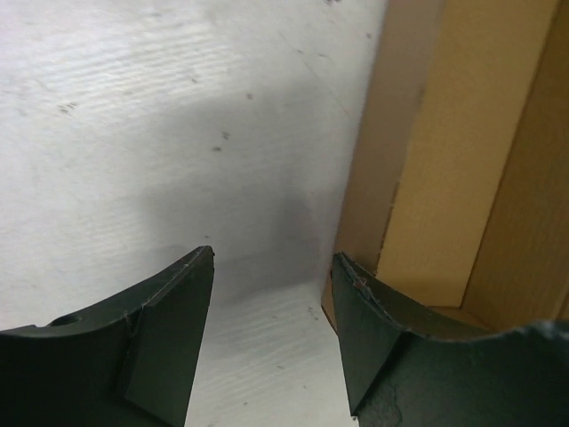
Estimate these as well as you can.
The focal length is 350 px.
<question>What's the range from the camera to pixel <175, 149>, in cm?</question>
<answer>~14.7 cm</answer>
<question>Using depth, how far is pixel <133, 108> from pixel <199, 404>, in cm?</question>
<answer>~15.3 cm</answer>
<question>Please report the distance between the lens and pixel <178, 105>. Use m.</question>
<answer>~0.143 m</answer>
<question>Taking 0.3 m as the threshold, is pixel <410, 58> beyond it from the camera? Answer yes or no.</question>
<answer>no</answer>
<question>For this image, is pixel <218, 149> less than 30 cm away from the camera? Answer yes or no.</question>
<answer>yes</answer>
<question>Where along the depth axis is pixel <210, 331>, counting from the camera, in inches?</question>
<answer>~6.9 in</answer>
